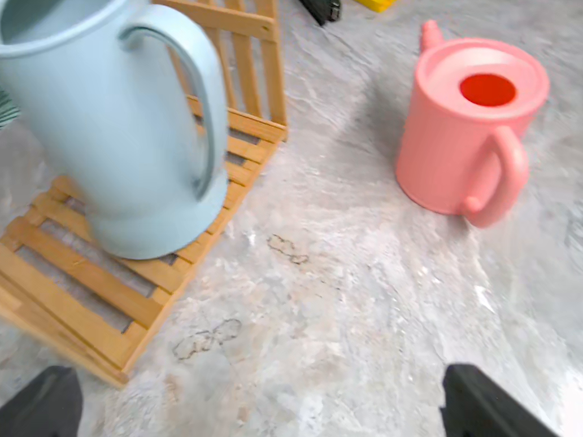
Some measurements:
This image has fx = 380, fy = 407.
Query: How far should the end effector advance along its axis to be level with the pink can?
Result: 20.8 centimetres
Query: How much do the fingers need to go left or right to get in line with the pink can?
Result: right 16.0 centimetres
